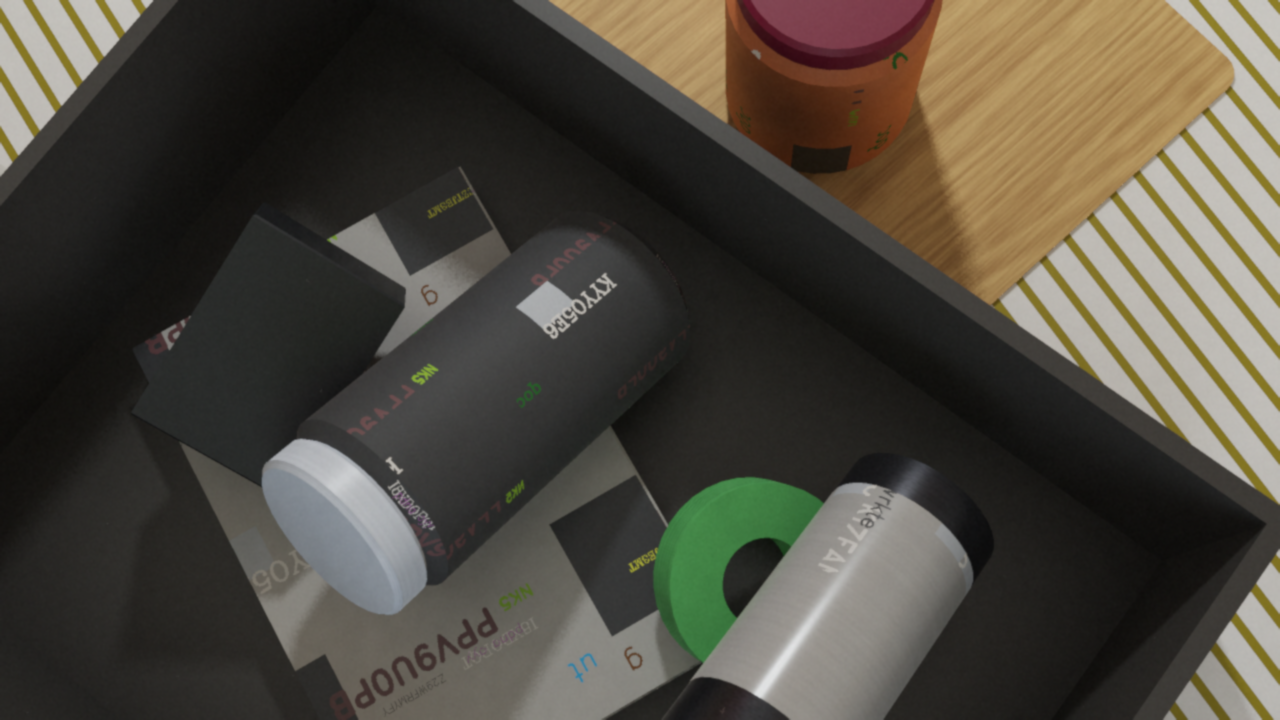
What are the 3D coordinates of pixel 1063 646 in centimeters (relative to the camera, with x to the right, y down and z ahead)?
(15.8, 10.7, 58.0)

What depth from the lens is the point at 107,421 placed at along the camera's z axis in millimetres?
619

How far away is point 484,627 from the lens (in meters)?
0.571

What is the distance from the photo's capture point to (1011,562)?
0.587m

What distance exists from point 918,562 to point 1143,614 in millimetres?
104

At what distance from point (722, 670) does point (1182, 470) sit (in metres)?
0.155

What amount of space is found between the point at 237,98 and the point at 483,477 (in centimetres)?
20.0

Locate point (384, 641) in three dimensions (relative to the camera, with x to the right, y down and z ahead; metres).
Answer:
(-0.094, 0.104, 0.572)

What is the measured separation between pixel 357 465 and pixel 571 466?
11.0cm

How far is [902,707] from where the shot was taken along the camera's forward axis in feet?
1.896

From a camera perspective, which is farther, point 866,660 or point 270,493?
point 270,493

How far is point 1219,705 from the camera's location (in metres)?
0.576

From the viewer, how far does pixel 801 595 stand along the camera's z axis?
1.612ft

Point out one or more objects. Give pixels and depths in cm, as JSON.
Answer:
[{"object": "jar", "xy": [477, 410], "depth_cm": 50.8}]

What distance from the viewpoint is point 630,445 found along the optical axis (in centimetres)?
60.5

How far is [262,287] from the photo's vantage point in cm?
53.8

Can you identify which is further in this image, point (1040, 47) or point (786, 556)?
point (1040, 47)
